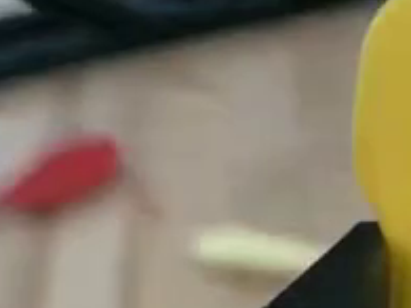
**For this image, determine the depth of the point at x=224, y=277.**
Depth: 34.5cm.

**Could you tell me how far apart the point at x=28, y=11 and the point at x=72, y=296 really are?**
Roughly 25.7cm in a straight line.

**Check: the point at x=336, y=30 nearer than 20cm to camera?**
no

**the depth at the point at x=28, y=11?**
Close to 54.6cm.

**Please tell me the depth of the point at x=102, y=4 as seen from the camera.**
The camera is 48.9cm from the point at x=102, y=4.

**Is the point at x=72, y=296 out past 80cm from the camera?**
no

